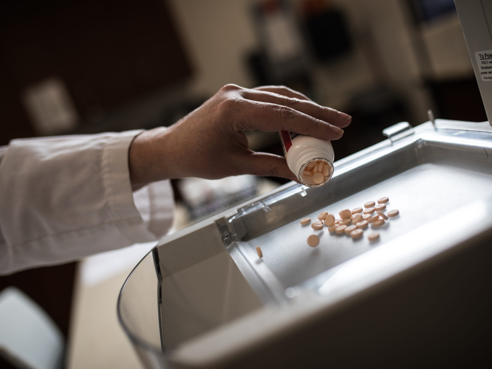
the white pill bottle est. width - 3.8 centimetres
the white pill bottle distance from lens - 42.3 centimetres
